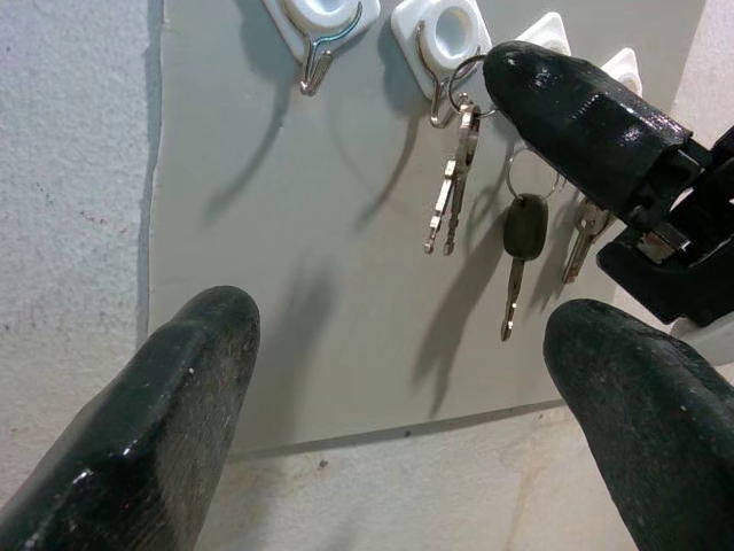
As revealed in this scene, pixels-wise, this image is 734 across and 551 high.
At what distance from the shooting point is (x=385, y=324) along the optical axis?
0.764 feet

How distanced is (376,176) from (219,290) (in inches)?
4.77

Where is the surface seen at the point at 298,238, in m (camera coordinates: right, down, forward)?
(-0.030, -0.016, 0.194)

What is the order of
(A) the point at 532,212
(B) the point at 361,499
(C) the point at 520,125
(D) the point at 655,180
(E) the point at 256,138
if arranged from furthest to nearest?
1. (B) the point at 361,499
2. (A) the point at 532,212
3. (E) the point at 256,138
4. (C) the point at 520,125
5. (D) the point at 655,180

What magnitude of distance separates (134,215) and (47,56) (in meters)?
0.05

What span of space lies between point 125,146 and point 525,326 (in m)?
0.23

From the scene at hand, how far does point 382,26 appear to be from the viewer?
0.595 feet

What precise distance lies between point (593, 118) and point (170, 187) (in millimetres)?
139

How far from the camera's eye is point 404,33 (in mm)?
185

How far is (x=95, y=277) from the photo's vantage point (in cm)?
16.4

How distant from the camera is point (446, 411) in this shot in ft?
0.92

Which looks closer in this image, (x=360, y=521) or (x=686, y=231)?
(x=686, y=231)

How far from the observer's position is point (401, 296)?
0.762 feet

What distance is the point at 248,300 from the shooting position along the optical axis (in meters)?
0.10

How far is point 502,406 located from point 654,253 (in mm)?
201

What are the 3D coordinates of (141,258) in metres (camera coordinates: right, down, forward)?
(-0.083, -0.006, 0.169)

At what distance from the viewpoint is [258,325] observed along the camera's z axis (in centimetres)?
10.1

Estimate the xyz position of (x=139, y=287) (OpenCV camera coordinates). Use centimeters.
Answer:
(-8.6, 0.4, 17.2)

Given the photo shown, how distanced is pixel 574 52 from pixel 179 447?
254 mm

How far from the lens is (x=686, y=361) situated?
7.1cm

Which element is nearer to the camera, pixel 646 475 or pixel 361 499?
pixel 646 475

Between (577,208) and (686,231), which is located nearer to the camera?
(686,231)

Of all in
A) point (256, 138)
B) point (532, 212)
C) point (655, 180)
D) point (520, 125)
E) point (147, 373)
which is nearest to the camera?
point (147, 373)
